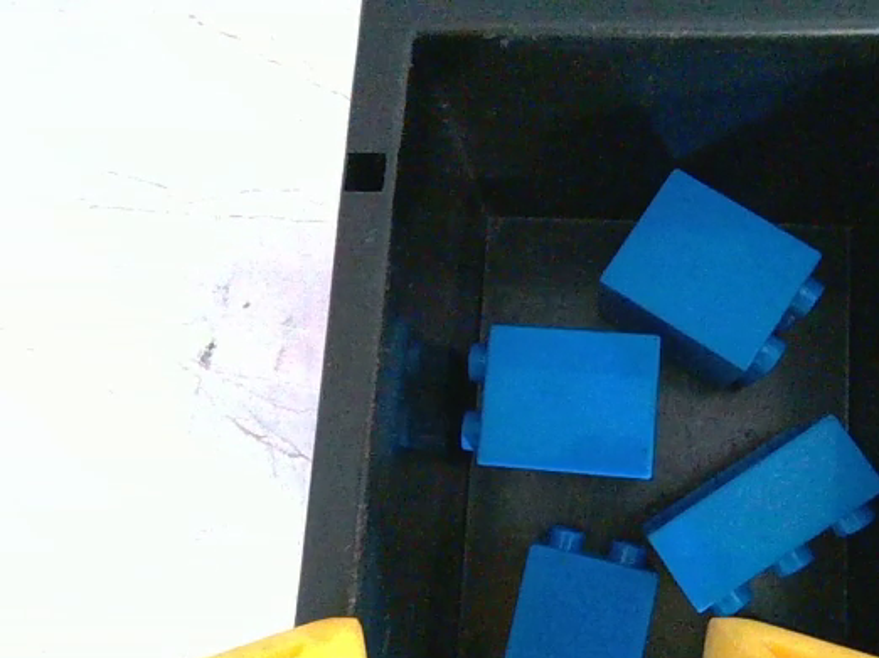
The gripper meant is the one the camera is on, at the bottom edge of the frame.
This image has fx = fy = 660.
Does the hand's line of travel pass the black bin at (346, 421) at a distance of 20mm or less?
Answer:
No.
Would the hand remain short of the black bin at (346, 421) following a 50mm forward move along its axis?
Answer:
No.
